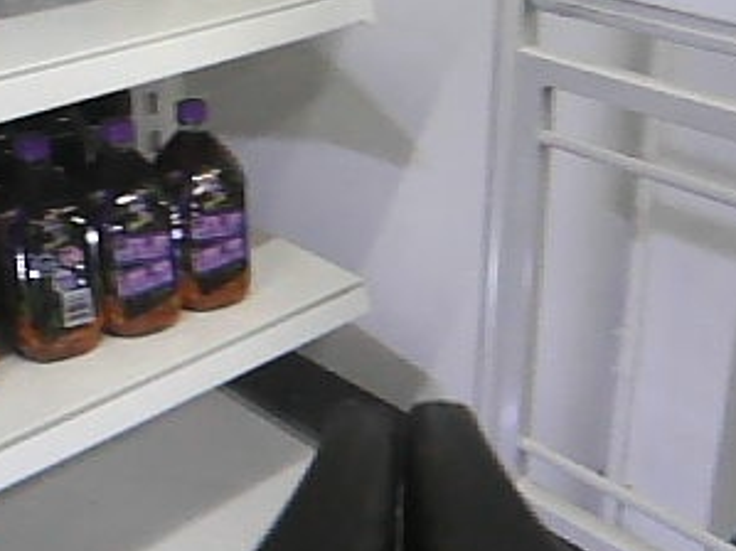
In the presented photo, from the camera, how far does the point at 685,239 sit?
4.186ft

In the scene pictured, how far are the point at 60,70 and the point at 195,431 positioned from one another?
0.716 m

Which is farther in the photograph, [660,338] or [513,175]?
[660,338]

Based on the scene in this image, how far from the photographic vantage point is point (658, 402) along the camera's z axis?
136.3cm

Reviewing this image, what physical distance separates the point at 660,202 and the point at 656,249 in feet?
0.207

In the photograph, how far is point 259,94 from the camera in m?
1.347

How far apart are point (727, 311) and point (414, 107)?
16.32 inches

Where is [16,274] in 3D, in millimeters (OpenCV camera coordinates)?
(-285, -1, 1004)

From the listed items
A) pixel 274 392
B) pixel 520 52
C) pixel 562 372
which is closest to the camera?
pixel 520 52

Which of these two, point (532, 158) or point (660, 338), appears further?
point (660, 338)

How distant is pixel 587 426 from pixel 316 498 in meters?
1.358

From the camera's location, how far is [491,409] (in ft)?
3.306

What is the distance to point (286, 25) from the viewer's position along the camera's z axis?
1.082 m

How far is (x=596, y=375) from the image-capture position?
1421mm

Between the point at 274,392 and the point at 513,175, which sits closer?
the point at 513,175

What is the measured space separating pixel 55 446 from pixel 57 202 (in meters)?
0.196

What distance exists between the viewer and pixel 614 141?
102.3cm

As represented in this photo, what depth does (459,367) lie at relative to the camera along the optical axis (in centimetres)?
149.9

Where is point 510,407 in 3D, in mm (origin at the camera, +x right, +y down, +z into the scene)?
(118, 108, 1011)

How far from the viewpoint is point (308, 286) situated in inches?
51.32

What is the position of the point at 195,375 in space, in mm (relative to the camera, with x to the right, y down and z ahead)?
(-161, 93, 1162)

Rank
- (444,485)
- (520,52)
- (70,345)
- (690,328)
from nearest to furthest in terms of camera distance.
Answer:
1. (444,485)
2. (520,52)
3. (70,345)
4. (690,328)

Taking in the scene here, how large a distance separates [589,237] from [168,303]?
0.485 metres
